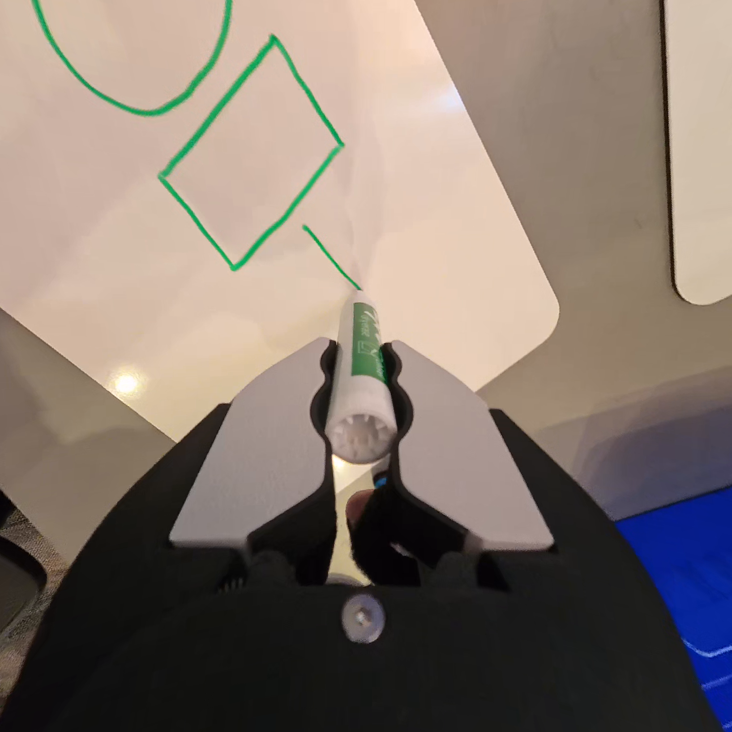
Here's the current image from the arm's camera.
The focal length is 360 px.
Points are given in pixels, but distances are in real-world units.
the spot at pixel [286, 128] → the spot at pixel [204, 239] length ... 63 mm
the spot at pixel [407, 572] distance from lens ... 143 mm
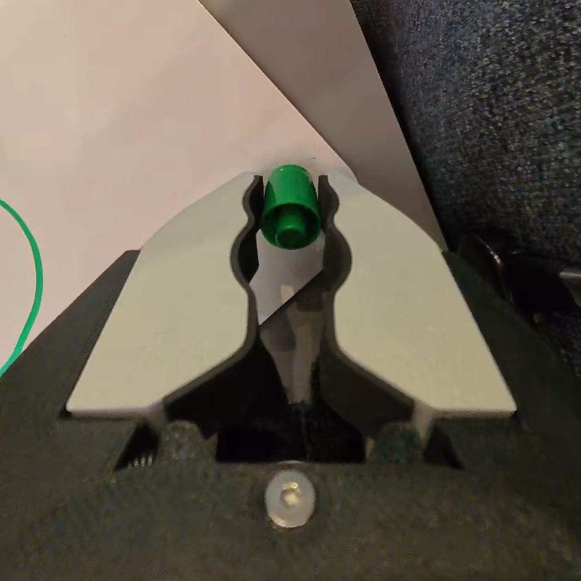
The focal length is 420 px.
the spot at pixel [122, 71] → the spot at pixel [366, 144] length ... 93 mm
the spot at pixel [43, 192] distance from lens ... 142 mm
